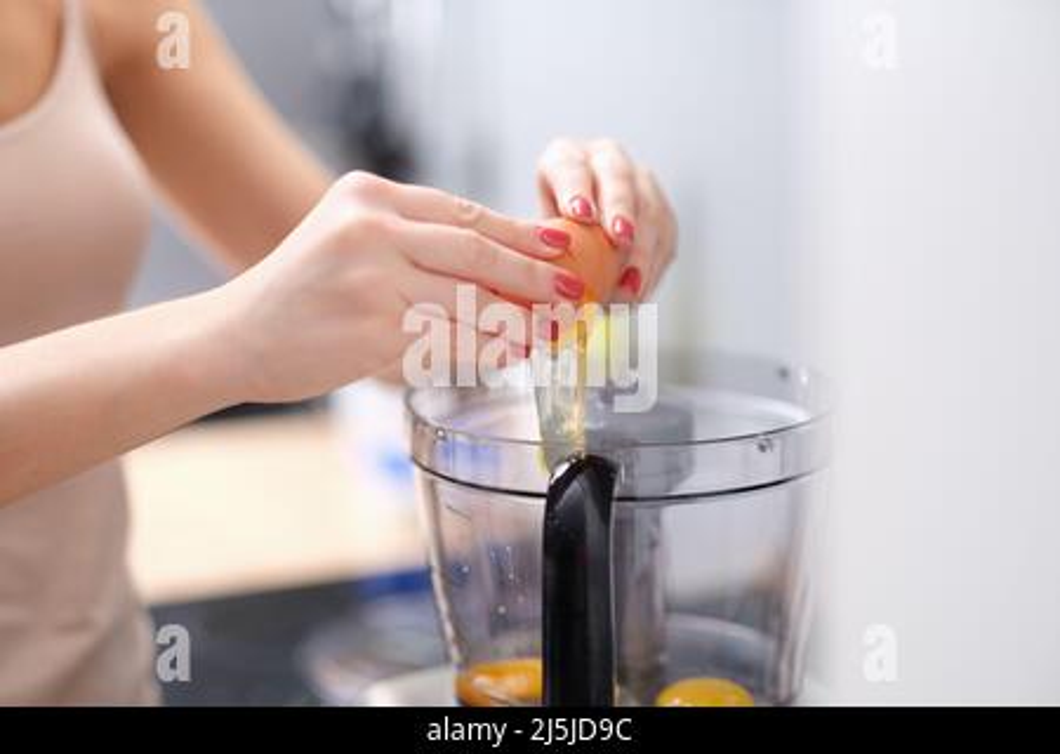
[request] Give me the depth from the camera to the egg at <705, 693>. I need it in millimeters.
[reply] 928 mm.
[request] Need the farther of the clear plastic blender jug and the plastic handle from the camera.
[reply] The clear plastic blender jug.
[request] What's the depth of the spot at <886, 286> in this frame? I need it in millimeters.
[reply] 1210 mm.
